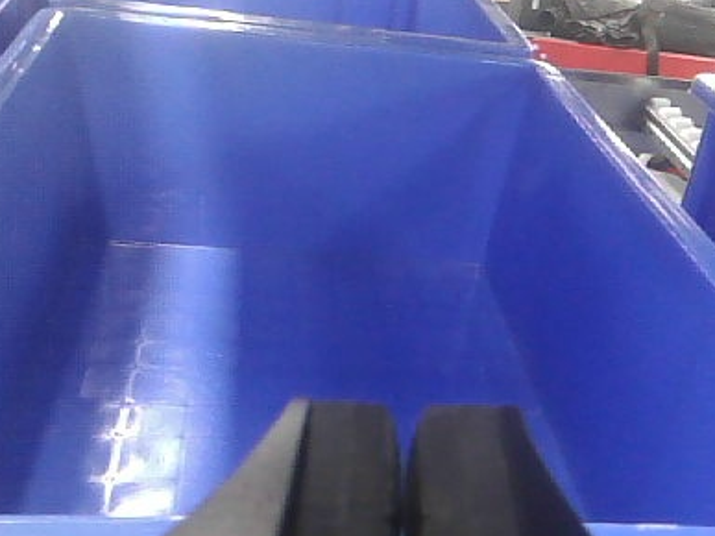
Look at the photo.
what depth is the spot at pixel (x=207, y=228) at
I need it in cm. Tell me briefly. 67.3 centimetres from the camera.
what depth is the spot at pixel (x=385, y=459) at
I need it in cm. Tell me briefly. 10.4 centimetres from the camera.
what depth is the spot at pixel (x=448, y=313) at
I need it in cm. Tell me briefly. 64.5 centimetres from the camera.
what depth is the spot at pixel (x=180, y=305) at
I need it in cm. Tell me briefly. 61.0 centimetres from the camera.
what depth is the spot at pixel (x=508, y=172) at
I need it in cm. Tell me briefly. 66.4 centimetres from the camera.
